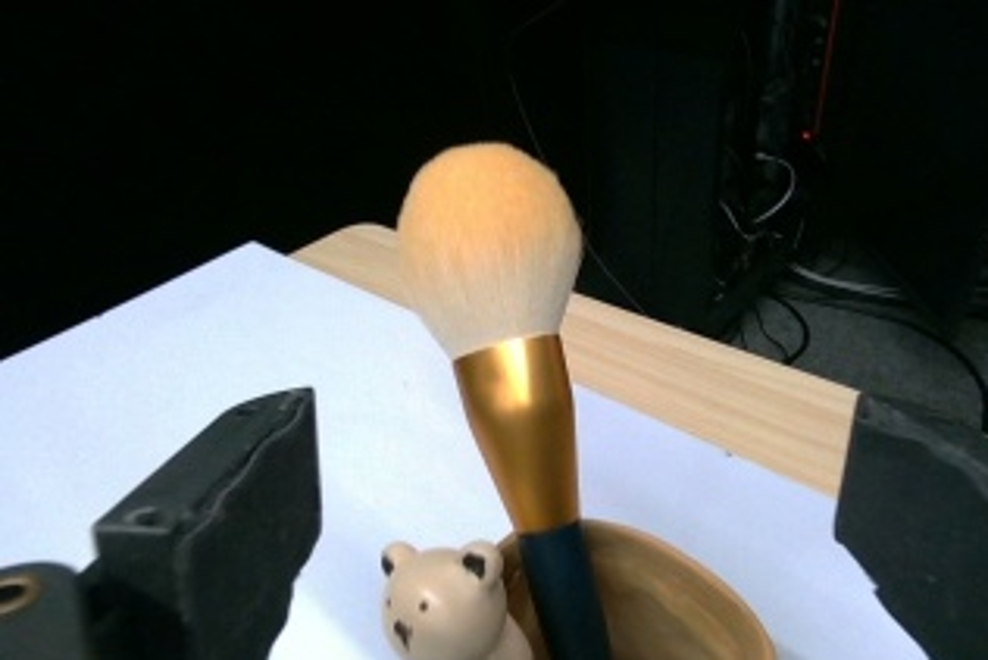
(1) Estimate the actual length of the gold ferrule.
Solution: around 4.6cm
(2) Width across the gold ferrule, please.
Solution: around 2.4cm
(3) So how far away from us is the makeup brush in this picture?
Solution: around 15.8cm
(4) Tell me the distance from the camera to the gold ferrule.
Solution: around 16.3cm
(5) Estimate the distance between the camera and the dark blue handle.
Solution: around 16.3cm
